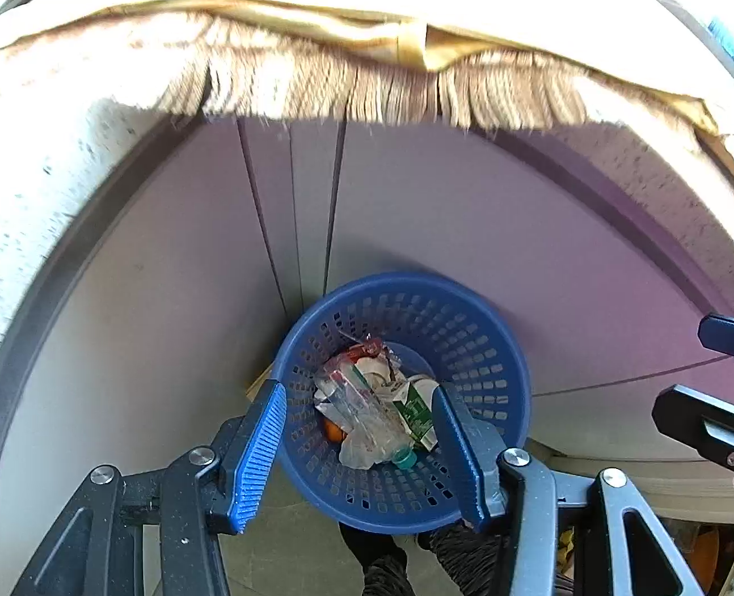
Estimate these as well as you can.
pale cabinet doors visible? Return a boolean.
true
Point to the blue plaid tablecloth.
I can't see the blue plaid tablecloth here.
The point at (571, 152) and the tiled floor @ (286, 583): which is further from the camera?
I think the tiled floor @ (286, 583).
